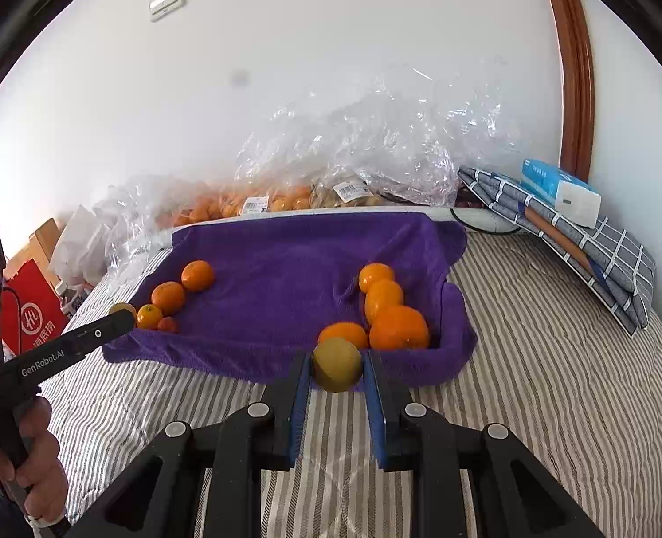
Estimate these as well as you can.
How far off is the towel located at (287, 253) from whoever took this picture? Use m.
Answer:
about 0.328 m
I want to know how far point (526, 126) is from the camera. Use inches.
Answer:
about 15.2 in
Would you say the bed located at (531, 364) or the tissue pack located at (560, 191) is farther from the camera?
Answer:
the tissue pack
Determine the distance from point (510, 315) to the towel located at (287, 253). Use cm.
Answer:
about 25.6 cm
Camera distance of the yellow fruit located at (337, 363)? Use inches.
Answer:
about 4.4 in
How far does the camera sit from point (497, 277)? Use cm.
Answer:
about 26.0 cm
